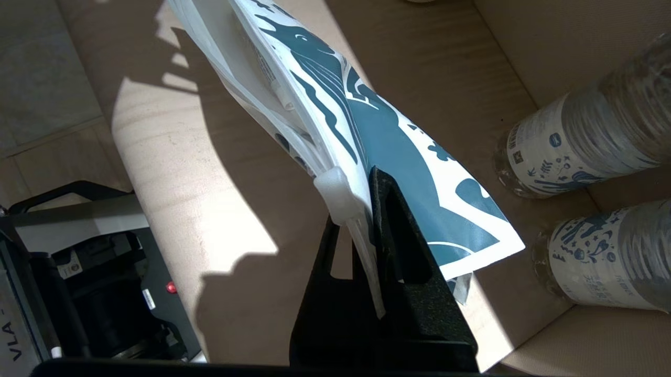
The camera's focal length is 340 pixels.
What is the distance between the camera and the printed bag at pixel [388, 151] (cm)? Digits only.
=> 12.0
In terms of depth, which comes first from the camera: the spot at pixel [166, 306] or the spot at pixel [155, 86]?
=> spot at pixel [155, 86]
I want the depth gap: how far behind the spot at pixel [132, 165] is the spot at pixel [66, 206] (cm)? Digits only.
=> 44.3
